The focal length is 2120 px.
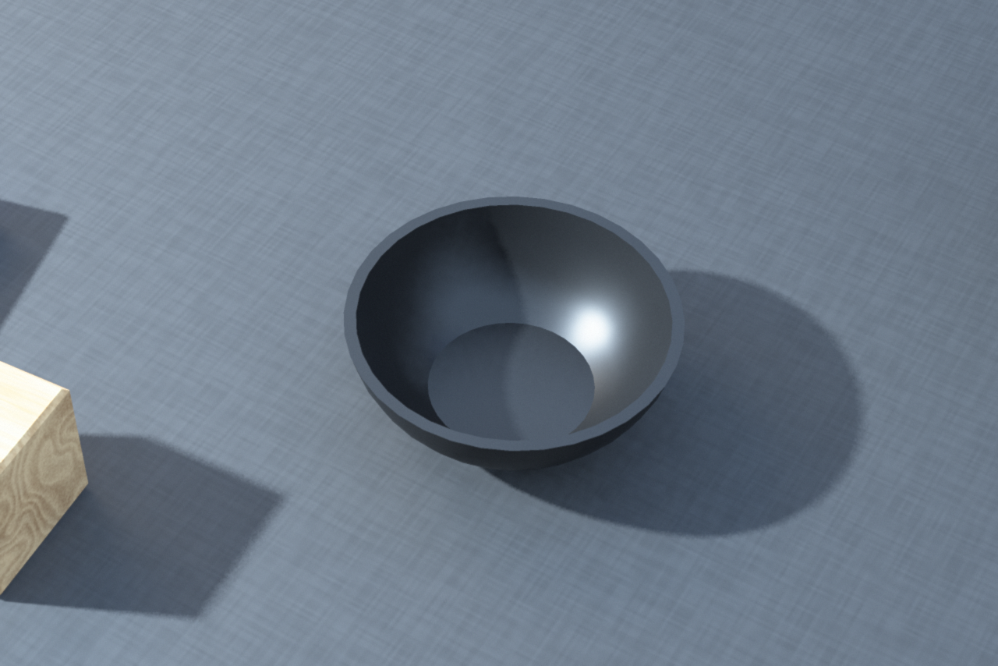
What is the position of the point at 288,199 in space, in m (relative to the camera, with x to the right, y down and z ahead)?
(-0.058, -0.037, 0.585)

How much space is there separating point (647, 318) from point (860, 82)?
0.133m

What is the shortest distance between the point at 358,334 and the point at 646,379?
0.235 feet

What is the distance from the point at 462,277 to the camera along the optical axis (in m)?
0.549

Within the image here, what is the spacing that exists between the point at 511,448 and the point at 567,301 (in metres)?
0.070

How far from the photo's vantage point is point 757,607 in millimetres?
499

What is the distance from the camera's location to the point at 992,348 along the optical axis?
1.818 ft

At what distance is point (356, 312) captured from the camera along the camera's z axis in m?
0.518

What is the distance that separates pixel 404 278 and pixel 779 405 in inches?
3.96

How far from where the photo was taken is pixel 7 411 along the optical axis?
0.484 m

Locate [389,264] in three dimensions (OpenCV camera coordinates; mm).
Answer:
(-28, -17, 534)

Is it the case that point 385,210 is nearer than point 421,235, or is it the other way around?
point 421,235

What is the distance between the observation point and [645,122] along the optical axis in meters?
0.609

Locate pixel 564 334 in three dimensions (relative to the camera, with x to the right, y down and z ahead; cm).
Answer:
(1.7, 0.1, 54.8)

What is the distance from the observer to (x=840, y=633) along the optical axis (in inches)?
19.46

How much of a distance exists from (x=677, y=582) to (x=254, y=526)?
10.2 centimetres

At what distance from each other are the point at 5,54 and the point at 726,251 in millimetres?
220

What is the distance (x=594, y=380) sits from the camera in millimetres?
538

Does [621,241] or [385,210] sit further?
[385,210]

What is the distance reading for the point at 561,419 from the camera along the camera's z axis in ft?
1.739
